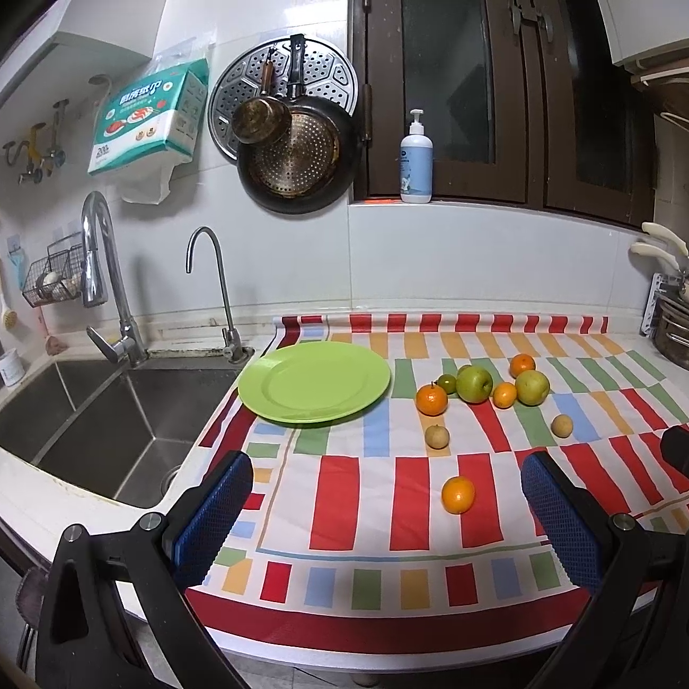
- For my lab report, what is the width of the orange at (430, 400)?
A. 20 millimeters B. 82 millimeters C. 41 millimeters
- C
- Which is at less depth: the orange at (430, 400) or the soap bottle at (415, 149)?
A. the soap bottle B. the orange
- B
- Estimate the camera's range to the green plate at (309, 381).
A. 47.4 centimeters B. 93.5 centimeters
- A
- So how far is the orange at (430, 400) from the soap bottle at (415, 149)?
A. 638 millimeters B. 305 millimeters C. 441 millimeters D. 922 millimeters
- C
